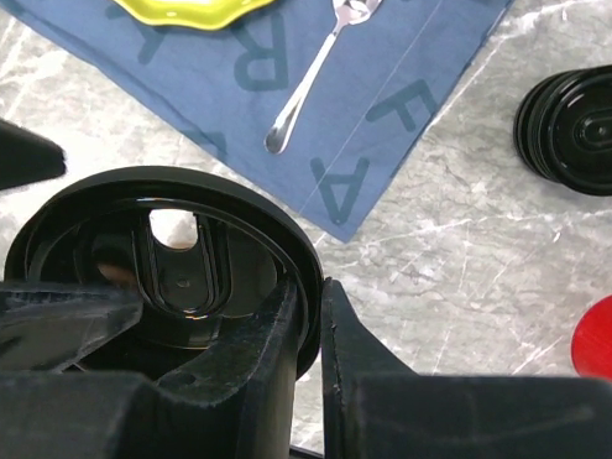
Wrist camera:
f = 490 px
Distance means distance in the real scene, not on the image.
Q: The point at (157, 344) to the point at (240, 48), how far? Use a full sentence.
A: A string stretched from the point at (157, 344) to the point at (240, 48) would measure 28.4 cm.
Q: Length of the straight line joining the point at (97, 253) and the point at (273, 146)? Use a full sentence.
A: The straight-line distance between the point at (97, 253) and the point at (273, 146) is 27.1 cm.
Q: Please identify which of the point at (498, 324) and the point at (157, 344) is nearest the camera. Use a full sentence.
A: Looking at the point at (498, 324) and the point at (157, 344), the camera sits closer to the point at (157, 344).
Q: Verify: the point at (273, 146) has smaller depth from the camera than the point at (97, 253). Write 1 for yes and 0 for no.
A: 0
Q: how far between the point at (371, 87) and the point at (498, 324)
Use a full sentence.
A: The distance of the point at (371, 87) from the point at (498, 324) is about 24.6 cm.
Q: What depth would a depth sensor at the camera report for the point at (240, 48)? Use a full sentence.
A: The picture puts the point at (240, 48) at a depth of 38.5 cm.
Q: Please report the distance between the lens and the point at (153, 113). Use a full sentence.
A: In this image, the depth of the point at (153, 113) is roughly 40.1 cm.
